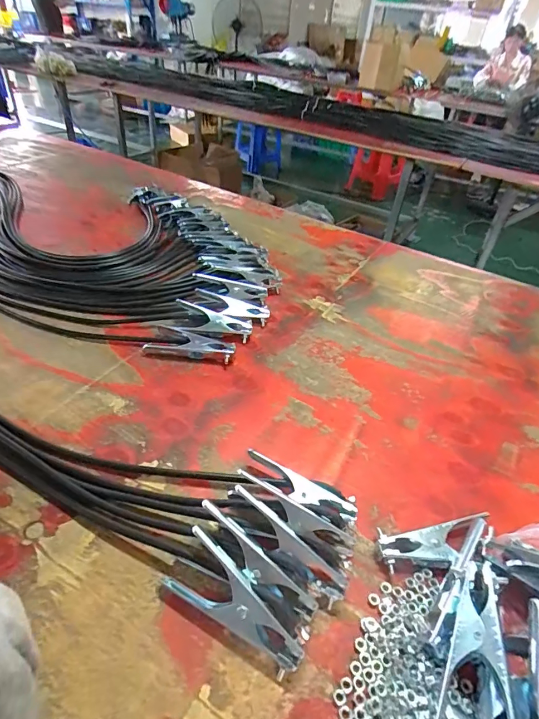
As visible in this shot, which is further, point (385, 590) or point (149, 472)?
point (149, 472)

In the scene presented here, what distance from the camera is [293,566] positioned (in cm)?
38.4

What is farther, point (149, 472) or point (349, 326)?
point (349, 326)

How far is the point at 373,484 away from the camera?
0.489 metres

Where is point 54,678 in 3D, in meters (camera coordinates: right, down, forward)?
(-0.171, 0.252, 0.325)

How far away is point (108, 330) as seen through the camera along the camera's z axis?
0.674 metres

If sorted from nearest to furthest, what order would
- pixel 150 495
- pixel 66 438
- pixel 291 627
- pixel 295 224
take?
pixel 291 627
pixel 150 495
pixel 66 438
pixel 295 224

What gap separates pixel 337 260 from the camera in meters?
0.972

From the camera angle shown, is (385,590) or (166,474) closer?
(385,590)

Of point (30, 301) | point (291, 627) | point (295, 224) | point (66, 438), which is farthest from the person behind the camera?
point (295, 224)

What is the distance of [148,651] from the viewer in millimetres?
345

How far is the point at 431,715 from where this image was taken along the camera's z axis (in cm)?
31.5

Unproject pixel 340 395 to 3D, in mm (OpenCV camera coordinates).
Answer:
(106, 53, 610)

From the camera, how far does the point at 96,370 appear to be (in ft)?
1.976

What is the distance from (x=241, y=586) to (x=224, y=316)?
438 mm

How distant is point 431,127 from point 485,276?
177.2 cm

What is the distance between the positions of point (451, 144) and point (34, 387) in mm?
2376

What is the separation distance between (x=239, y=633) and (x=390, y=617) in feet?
0.450

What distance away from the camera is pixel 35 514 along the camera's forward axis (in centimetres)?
42.9

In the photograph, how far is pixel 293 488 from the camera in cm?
45.3

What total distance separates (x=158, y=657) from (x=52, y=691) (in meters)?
0.081

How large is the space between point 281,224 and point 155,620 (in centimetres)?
96.8

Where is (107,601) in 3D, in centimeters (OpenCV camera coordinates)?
(-14.6, 21.8, 37.0)
